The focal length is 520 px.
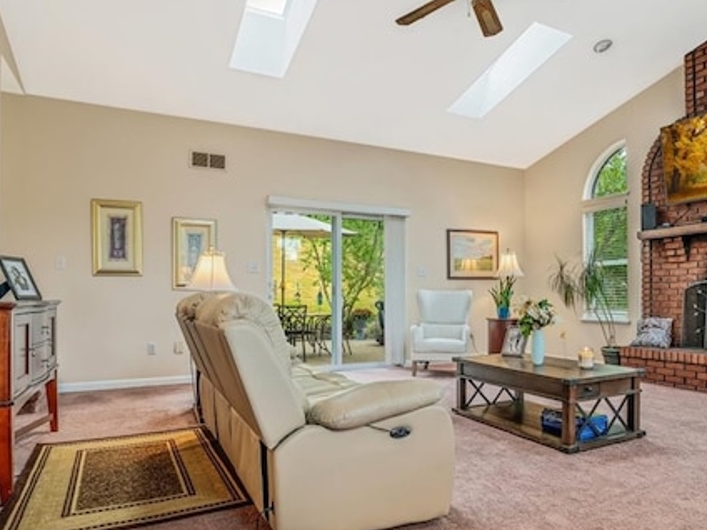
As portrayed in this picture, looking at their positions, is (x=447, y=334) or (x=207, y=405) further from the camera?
(x=447, y=334)

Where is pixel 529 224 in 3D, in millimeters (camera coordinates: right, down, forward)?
(2584, -586, 7412)

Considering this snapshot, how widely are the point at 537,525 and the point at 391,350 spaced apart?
4709 millimetres

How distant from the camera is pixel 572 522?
1994mm

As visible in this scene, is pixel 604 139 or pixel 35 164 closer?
pixel 35 164

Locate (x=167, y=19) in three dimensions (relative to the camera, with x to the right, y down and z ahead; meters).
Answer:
(-1.45, -1.94, 4.39)

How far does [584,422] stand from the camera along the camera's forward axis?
3.03 metres

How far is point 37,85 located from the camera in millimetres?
5120

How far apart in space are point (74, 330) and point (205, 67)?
2.80 m

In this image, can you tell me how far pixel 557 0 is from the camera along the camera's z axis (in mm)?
4440

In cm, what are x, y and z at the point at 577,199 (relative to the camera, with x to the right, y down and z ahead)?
(295, -85, 661)

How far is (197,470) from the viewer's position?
9.11ft

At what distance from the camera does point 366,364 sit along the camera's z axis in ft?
21.3

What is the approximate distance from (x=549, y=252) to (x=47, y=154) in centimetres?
594

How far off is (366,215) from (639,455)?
4472 millimetres

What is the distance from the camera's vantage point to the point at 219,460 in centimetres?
293

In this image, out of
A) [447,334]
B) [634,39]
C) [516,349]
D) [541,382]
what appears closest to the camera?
[541,382]

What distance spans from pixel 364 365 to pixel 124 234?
305 cm

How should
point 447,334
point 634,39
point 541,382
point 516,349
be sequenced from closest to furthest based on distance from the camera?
point 541,382, point 516,349, point 634,39, point 447,334

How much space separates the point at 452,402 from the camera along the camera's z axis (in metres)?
4.30

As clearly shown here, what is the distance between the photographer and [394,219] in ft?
22.1

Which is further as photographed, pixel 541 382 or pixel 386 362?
pixel 386 362

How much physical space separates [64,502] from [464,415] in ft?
8.25
